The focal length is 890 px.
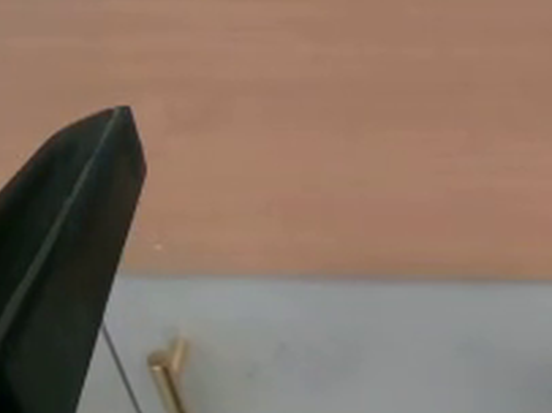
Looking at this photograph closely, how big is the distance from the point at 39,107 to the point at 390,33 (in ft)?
0.657

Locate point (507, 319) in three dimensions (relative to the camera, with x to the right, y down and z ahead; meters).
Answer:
(0.112, 0.054, 0.419)

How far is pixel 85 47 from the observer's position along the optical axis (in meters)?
0.537

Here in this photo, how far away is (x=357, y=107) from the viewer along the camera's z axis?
0.474 m

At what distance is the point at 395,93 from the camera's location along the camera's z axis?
47.8 centimetres

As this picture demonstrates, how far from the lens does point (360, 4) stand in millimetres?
543

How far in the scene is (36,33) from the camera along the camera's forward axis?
0.553 metres

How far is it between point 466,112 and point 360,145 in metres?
0.061

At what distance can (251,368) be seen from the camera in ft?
1.611

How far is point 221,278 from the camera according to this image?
41.1cm

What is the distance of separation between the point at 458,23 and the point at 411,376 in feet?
0.687

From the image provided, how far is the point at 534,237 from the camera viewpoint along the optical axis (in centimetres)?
39.6

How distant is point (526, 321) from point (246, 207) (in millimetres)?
146

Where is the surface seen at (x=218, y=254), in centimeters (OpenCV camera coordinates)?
(-2.4, 2.1, 41.3)

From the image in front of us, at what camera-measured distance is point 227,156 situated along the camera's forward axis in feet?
1.499

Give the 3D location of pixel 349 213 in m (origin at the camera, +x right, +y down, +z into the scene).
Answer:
(0.036, 0.003, 0.421)
